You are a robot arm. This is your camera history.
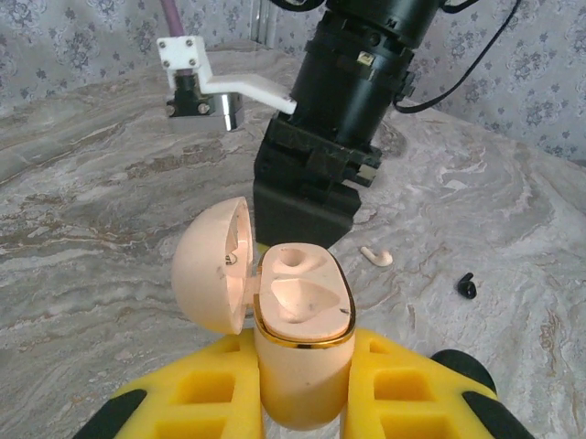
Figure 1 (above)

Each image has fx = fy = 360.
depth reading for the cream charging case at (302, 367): 0.07 m.
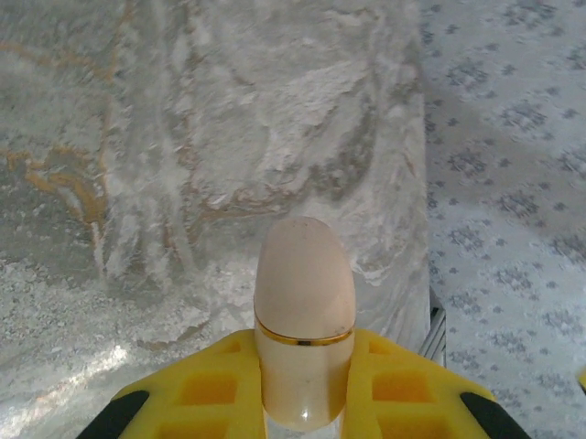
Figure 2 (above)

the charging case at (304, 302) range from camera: 0.07 m.
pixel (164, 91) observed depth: 0.16 m.
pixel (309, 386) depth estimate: 0.07 m.
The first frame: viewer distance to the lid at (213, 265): 0.07 m.
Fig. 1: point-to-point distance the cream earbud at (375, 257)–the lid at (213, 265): 0.29 m.
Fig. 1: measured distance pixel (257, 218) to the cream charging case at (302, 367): 0.14 m.
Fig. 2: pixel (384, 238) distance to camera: 0.37 m.
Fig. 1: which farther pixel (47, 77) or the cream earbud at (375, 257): Pixel (47, 77).
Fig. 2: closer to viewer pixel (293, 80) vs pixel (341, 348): Pixel (341, 348).
